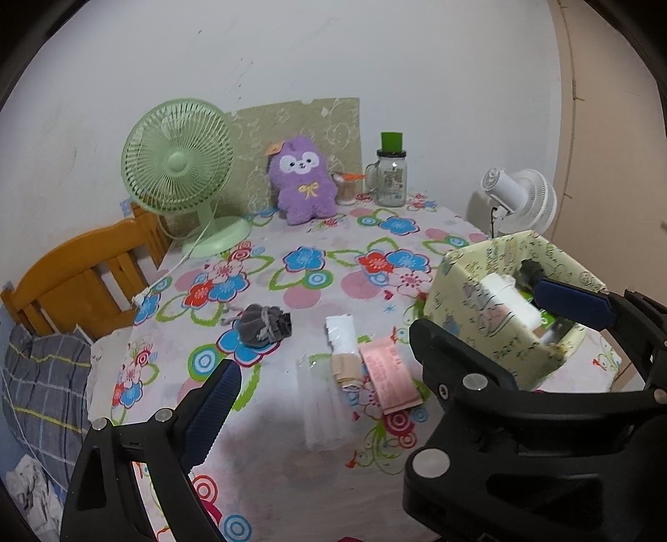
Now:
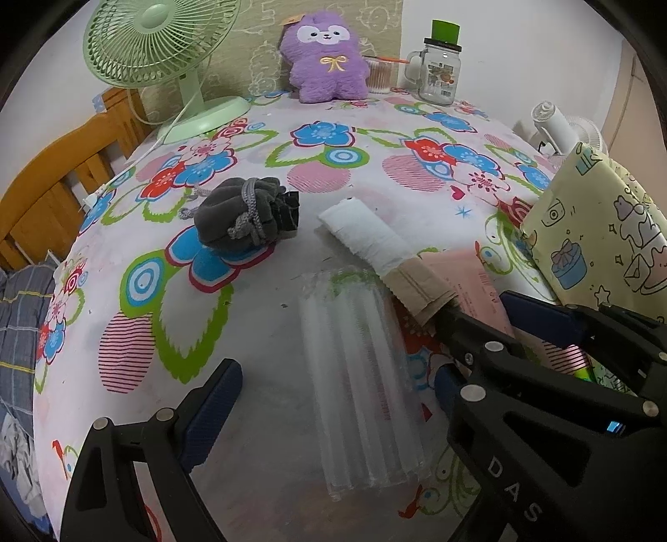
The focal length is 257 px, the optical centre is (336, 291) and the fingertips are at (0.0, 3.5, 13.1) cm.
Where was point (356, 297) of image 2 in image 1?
[323, 366]
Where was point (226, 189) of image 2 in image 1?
[252, 313]
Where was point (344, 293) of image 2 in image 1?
[317, 364]
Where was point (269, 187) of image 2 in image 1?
[274, 313]
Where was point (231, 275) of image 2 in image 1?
[258, 358]
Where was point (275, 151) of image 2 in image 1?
[274, 276]
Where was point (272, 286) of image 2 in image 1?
[280, 363]
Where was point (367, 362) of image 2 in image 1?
[326, 395]
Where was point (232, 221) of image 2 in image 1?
[258, 331]
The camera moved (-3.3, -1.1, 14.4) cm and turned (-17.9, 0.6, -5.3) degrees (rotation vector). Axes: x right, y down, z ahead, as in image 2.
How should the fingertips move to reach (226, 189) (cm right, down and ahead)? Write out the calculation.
In image 1: (252, 313)
Lens distortion: too large to triangulate
Depth ≈ 13.5 cm
Right of the camera ≈ -6.6 cm
Down from the camera ≈ -6.1 cm
From the fingertips = (right, down, depth) - fingertips = (-6.6, -6.1, 13.5) - (0.0, 3.5, 13.1) = (-6.6, -9.6, 0.4) cm
Between the fingers? no
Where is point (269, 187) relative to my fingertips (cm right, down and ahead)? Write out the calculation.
In image 1: (274, 313)
Lens distortion: too large to triangulate
Depth ≈ 13.6 cm
Right of the camera ≈ -3.9 cm
Down from the camera ≈ -6.0 cm
From the fingertips = (right, down, depth) - fingertips = (-3.9, -6.0, 13.6) - (0.0, 3.5, 13.1) = (-3.9, -9.5, 0.5) cm
Between the fingers? no
